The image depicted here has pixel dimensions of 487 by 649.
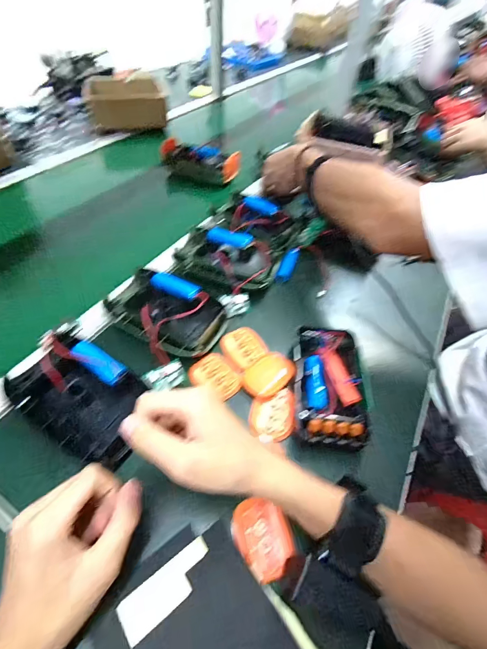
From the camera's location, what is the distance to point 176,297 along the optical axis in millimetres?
418

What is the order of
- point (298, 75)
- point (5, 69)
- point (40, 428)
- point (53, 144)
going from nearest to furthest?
point (40, 428), point (53, 144), point (5, 69), point (298, 75)

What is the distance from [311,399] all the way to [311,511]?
0.129m

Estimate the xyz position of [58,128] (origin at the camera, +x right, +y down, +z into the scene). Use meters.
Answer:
(-0.486, -0.515, 0.828)

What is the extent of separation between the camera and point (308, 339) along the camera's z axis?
1.278ft

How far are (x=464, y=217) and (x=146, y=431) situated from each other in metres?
0.362

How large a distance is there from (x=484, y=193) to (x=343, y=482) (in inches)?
11.81

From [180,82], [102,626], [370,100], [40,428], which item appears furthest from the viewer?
[180,82]

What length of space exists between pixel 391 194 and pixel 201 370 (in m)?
0.290

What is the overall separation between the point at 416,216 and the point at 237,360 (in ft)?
0.828

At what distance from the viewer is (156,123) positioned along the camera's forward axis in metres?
0.881

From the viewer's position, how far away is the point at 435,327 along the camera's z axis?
419mm

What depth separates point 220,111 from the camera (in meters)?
1.107

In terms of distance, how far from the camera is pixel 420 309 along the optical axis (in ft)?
1.409

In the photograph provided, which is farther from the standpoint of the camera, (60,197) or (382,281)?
(60,197)

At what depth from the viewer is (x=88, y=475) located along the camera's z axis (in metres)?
0.235

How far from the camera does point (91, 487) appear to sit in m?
0.230

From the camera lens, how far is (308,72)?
1.853 meters

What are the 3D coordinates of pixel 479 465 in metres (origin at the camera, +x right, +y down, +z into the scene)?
(0.370, 0.221, 0.494)

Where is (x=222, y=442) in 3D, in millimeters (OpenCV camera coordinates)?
(-16, 89, 236)

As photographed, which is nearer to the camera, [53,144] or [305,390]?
[305,390]

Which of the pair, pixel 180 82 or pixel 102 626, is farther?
pixel 180 82

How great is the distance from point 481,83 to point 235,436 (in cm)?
152.7
